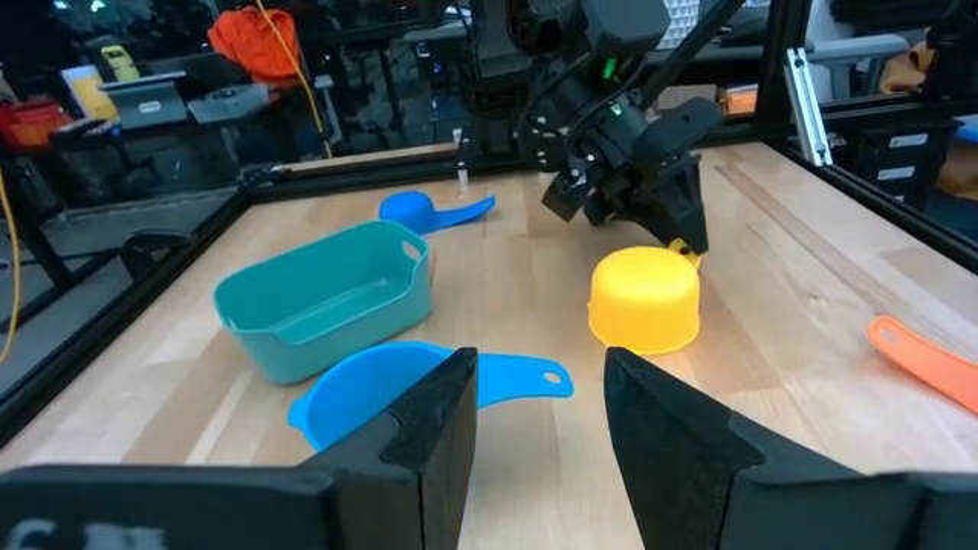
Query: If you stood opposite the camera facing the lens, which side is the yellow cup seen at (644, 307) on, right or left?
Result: left
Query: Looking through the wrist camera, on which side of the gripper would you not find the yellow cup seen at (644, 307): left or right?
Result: left
